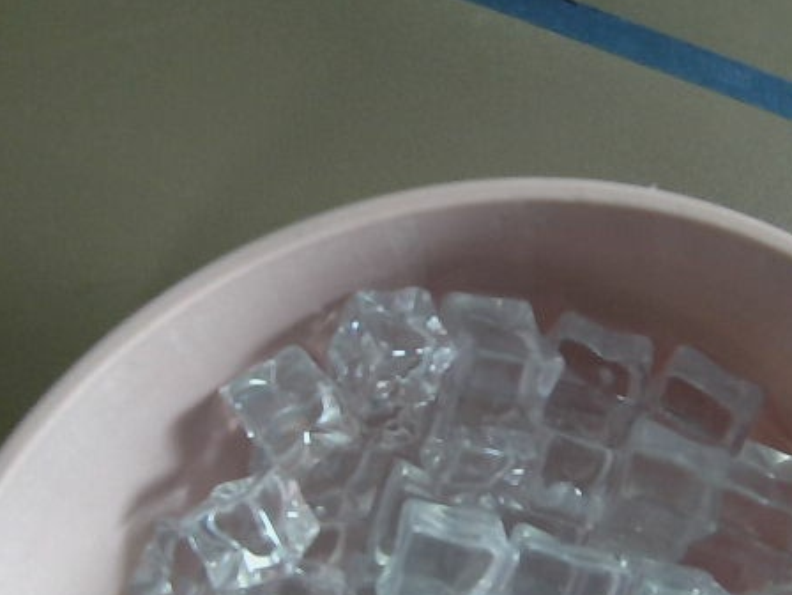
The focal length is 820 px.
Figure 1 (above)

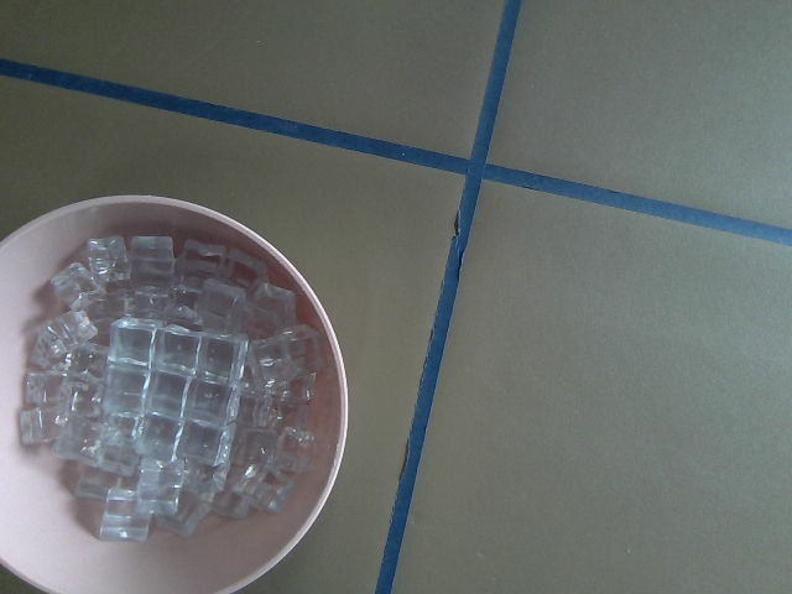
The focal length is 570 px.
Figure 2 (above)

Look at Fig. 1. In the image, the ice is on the right.
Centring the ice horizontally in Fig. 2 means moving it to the right.
